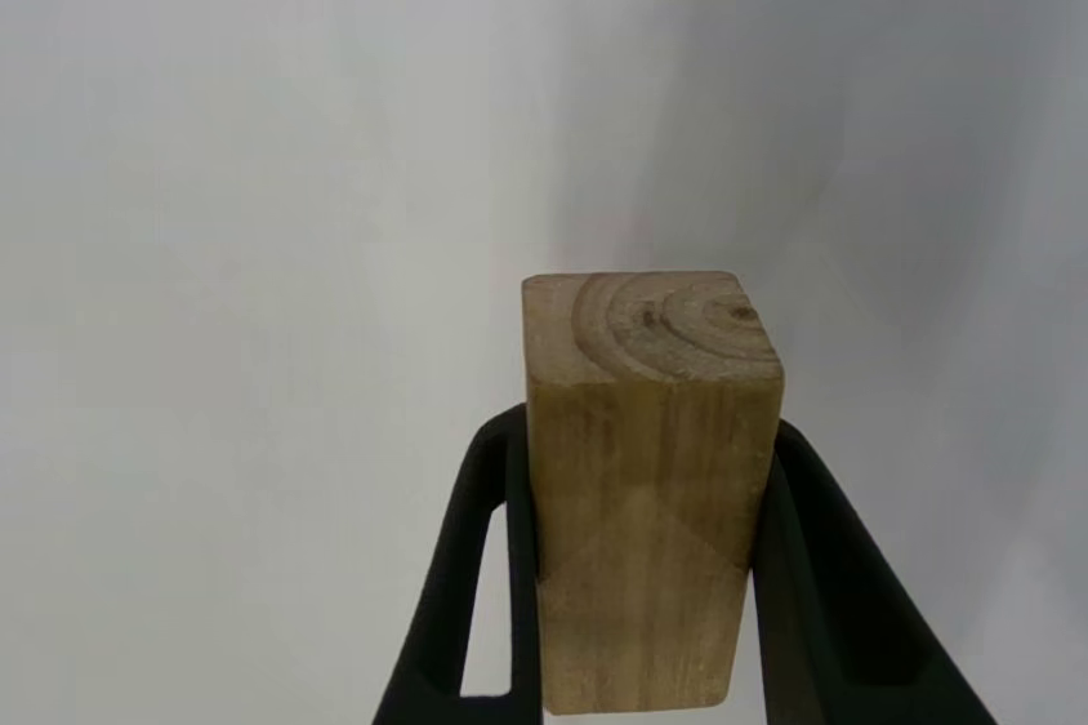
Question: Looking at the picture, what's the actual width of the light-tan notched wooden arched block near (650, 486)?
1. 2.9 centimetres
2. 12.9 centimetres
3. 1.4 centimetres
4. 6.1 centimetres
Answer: 1

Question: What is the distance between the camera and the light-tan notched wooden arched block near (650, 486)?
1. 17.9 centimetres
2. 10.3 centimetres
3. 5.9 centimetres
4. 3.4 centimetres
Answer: 2

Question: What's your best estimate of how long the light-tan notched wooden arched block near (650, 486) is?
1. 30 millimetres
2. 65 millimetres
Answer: 2

